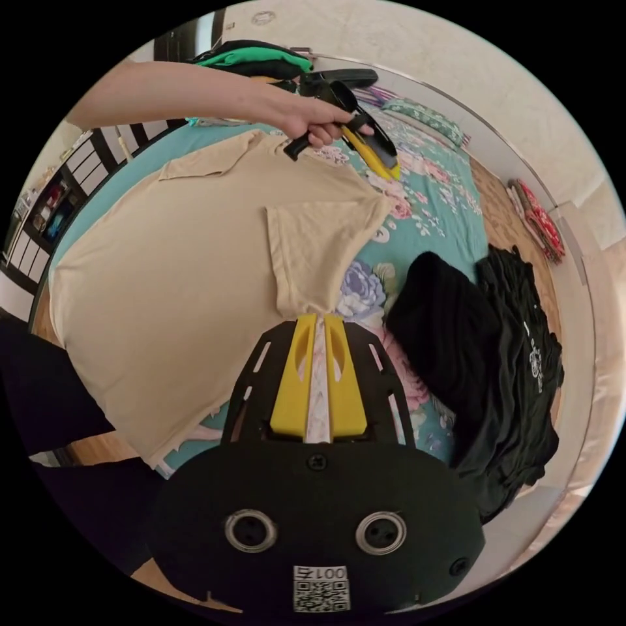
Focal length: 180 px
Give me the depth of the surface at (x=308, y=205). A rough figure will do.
It's about 29 cm away.
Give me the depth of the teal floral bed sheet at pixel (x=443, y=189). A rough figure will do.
It's about 41 cm away.
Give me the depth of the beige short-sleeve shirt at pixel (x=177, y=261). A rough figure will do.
It's about 22 cm away.
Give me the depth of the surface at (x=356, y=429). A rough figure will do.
It's about 6 cm away.
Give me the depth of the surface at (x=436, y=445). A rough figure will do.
It's about 21 cm away.
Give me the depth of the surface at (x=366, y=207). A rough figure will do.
It's about 31 cm away.
